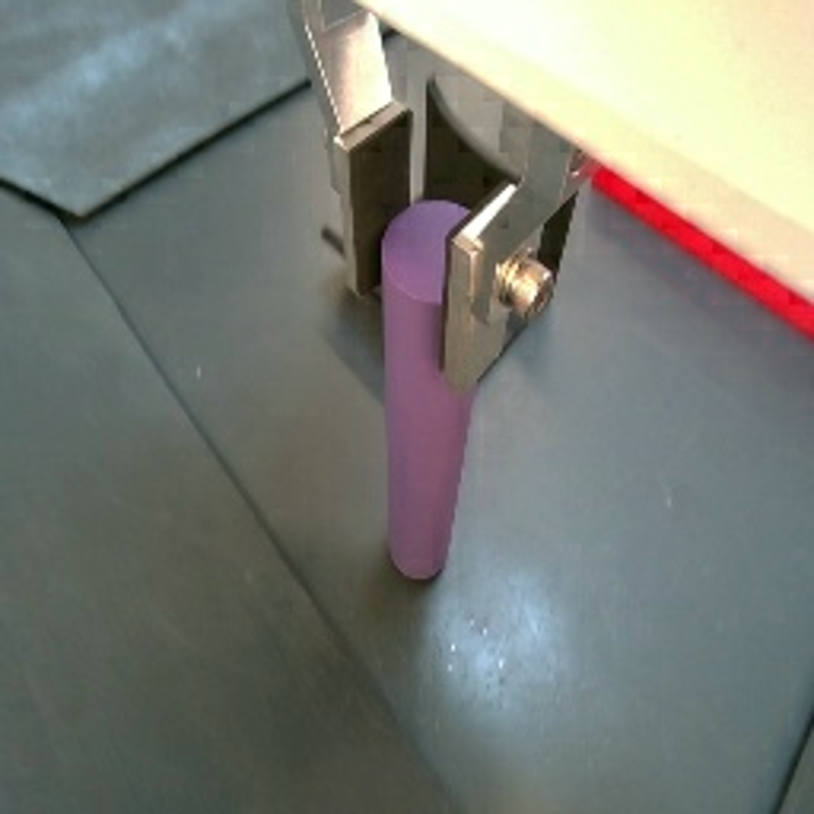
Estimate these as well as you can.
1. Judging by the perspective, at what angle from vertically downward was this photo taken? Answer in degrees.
35°.
